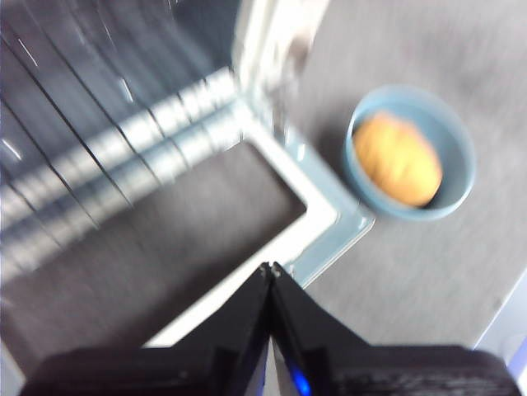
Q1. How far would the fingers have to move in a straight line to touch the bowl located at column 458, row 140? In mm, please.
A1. 301 mm

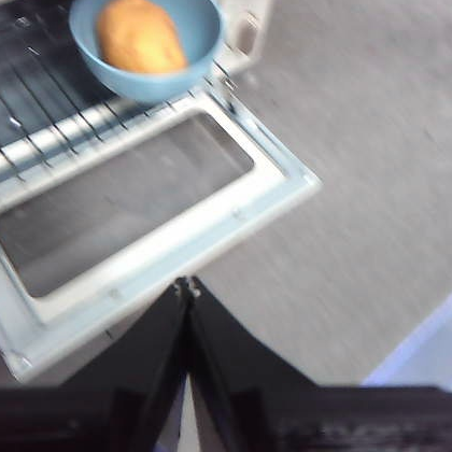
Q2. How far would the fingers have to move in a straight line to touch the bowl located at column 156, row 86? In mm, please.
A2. 286 mm

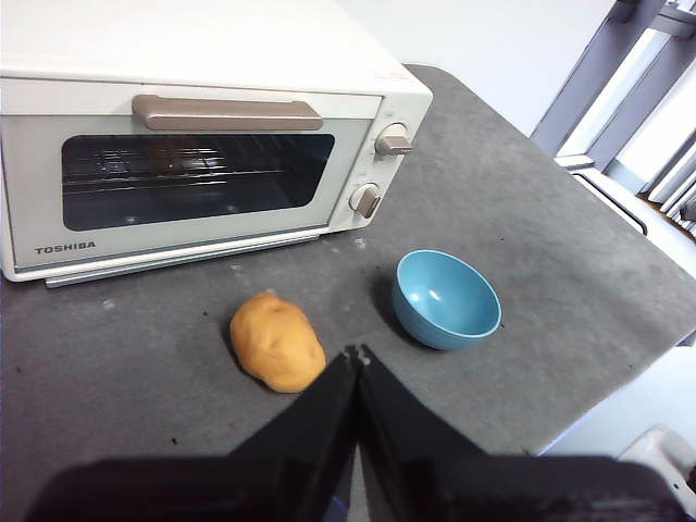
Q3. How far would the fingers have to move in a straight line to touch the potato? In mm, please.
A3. 282 mm

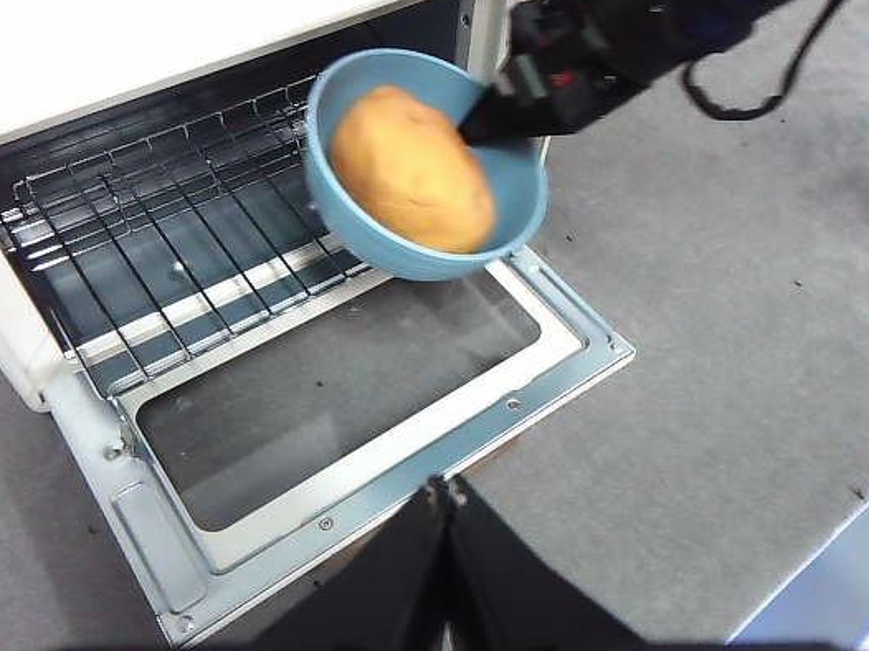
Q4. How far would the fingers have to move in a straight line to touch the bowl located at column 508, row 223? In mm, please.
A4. 313 mm

